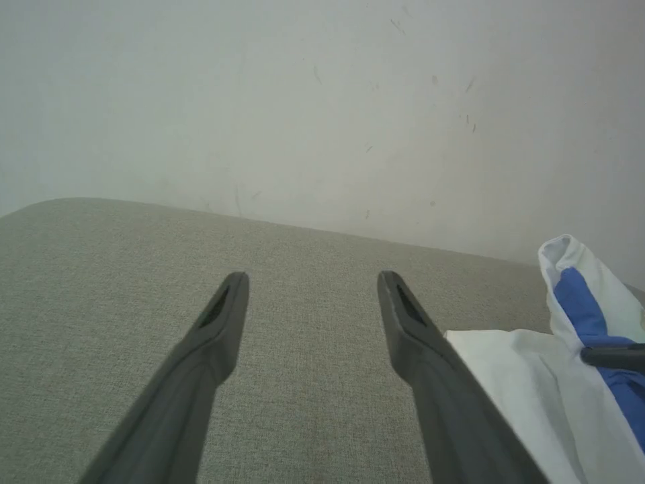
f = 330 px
camera to the point at (164,17) distance pls Roughly 19.7 in from the viewpoint.
Can you tell how far the point at (23,364) is from the camera? Depth: 9.5 in.
From the point at (0,249), how far is the point at (269,138)? The distance is about 15.8 in.
